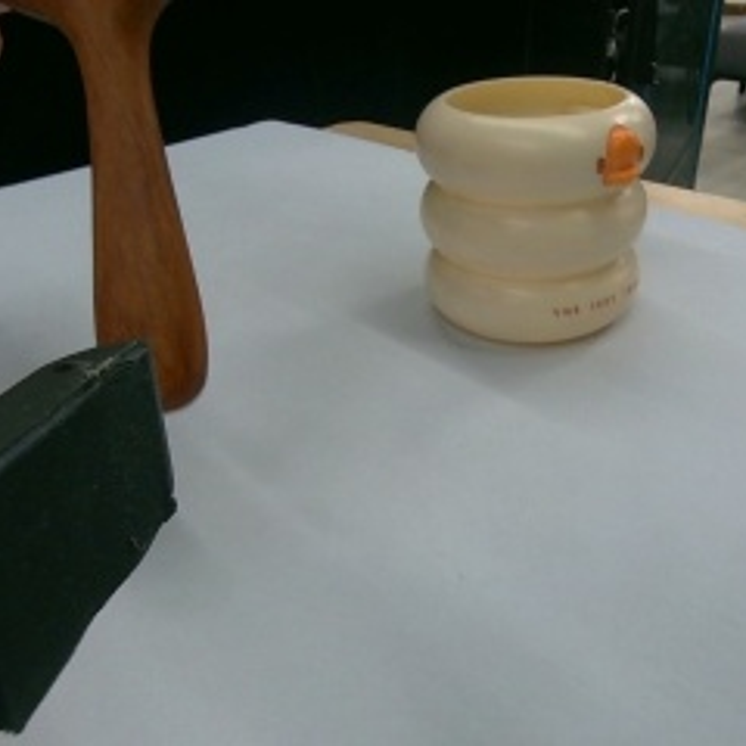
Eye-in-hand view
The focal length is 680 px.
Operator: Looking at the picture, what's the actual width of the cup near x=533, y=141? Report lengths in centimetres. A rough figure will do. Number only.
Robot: 10
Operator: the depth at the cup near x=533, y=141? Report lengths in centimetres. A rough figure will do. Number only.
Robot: 25
